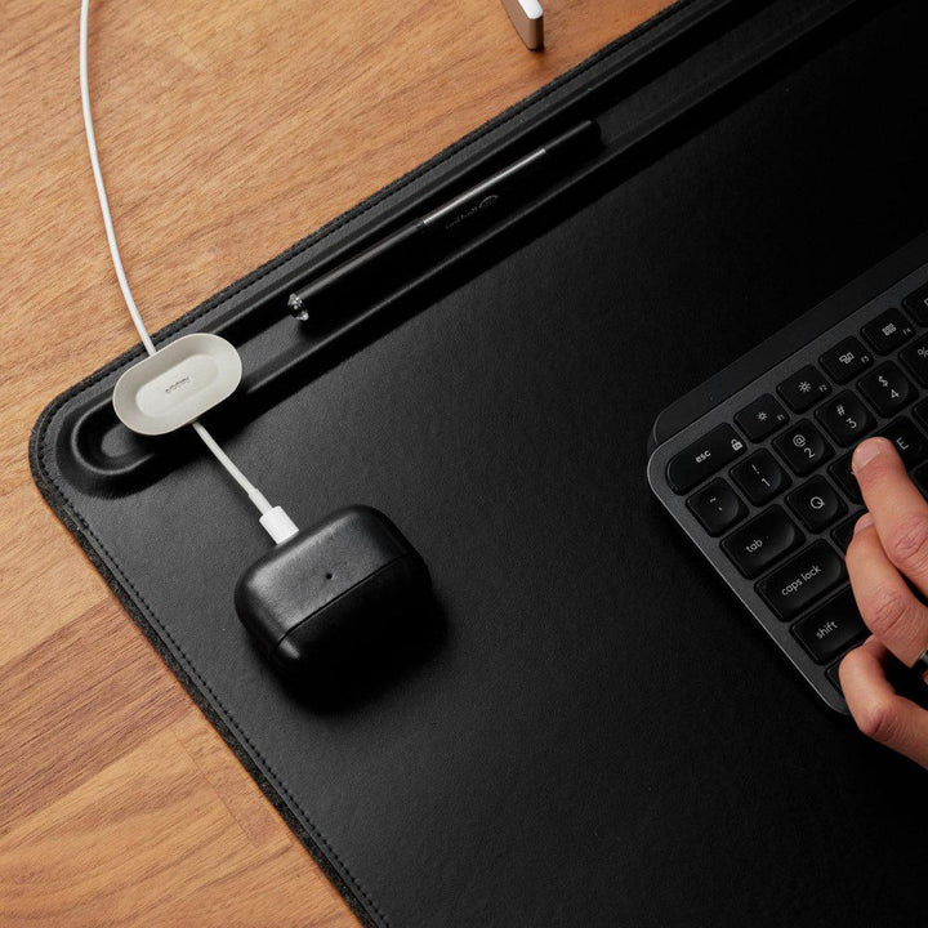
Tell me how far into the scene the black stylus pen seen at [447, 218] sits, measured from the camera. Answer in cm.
61.8 cm
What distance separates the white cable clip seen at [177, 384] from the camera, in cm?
60.1 cm
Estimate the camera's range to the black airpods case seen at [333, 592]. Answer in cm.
55.3 cm
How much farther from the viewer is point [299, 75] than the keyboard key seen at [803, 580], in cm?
8.9 cm
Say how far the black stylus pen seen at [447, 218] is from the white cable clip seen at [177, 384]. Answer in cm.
12.3 cm
